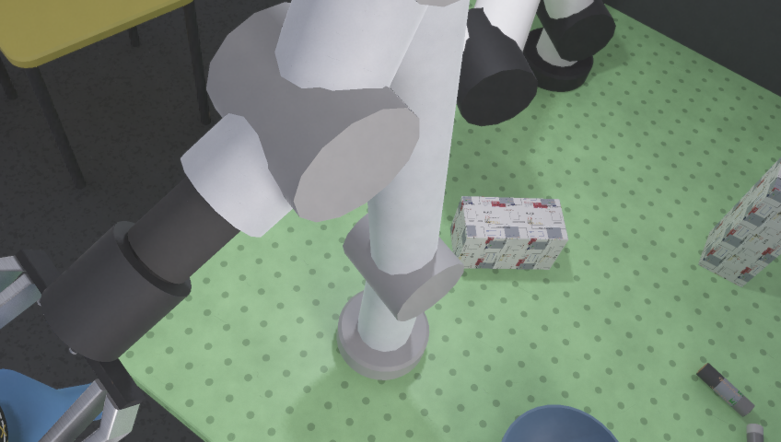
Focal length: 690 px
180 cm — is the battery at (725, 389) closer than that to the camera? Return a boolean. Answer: True
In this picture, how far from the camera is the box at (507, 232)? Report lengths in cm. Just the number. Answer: 85.5
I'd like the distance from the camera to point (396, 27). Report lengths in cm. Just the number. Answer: 32.9
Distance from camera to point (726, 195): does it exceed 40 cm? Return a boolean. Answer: True
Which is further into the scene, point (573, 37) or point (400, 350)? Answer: point (573, 37)
